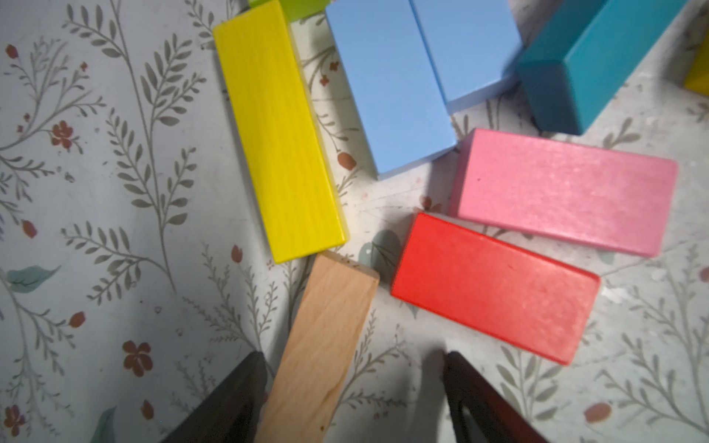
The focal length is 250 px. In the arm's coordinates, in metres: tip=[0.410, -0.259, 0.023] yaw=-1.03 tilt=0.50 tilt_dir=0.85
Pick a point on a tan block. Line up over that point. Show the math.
Tan block: pixel (322, 344)
Where the gripper would land: (354, 361)
Offset right in the image ≈ -0.010 m
Offset up in the image ≈ 0.008 m
Image right, in the arm's axes = (cos(yaw), sin(yaw)) = (cos(-1.03), sin(-1.03)) = (0.515, -0.857)
Image up, in the arm's axes = (-sin(yaw), cos(yaw)) = (0.857, 0.515)
Move = offset right · image right + offset up · image up = -0.010 · (0.515, -0.857) + 0.008 · (0.857, 0.515) = (0.002, 0.013) m
New position = tip + move = (0.410, -0.259) + (0.002, 0.013) = (0.412, -0.246) m
Length of the move = √(0.002² + 0.013²) = 0.013 m
Lined up before the move (within 0.02 m)? 0.013 < 0.02, so yes
